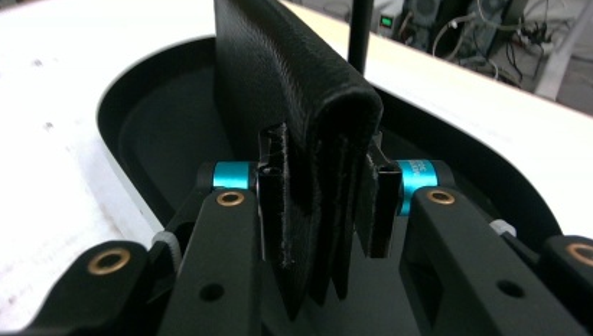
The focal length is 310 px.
Prompt: Let me know the depth of the black tray located at column 152, row 133.
Response: Roughly 23.2 cm from the viewpoint.

Prompt: How much distance separates the camera from the black wallet located at column 305, row 117?
Response: About 8.7 cm.

Prompt: Nearer to camera: point column 466, row 186, or point column 235, row 212?
Response: The nearer one is point column 235, row 212.

Prompt: which one is more distant point column 15, row 51 or point column 289, row 293
Response: Point column 15, row 51, by depth.

Prompt: How far from the camera would you say point column 284, row 195 is?
Response: 8.3 cm, roughly.

Prompt: How far away does point column 517, row 133 sit from the point where this was shot?
Response: I'd say 22.7 cm.

Prompt: Compute the depth of point column 16, row 64 in camera coordinates.
Response: Somewhere near 31.5 cm.

